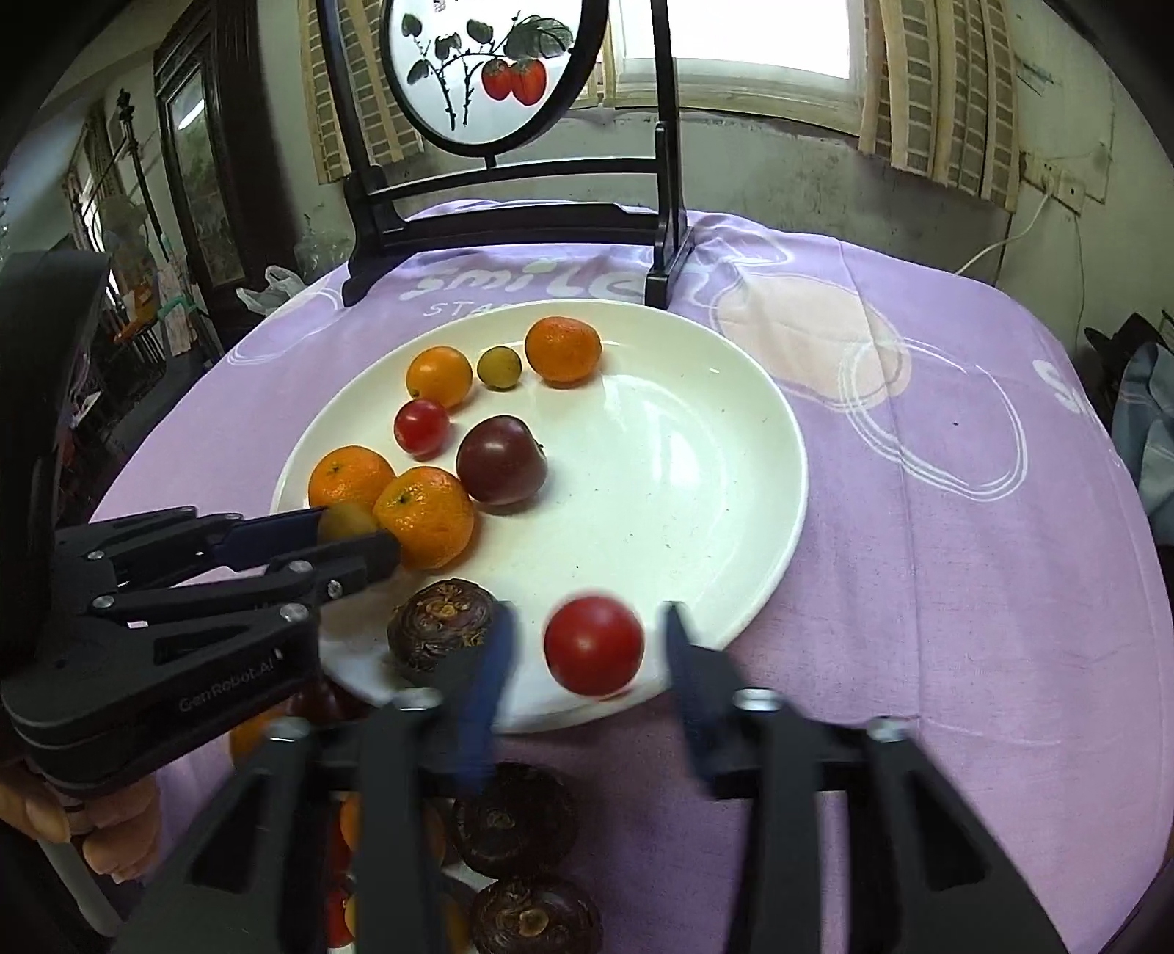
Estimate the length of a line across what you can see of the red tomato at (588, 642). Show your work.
Actual size ~ 2.5 cm
Endpoints: (548, 619), (637, 670)
Size in pixels = sqrt((637 - 548)**2 + (670 - 619)**2) = 103 px
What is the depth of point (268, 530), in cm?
14.2
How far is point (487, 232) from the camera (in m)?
0.390
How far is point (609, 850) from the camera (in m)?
0.119
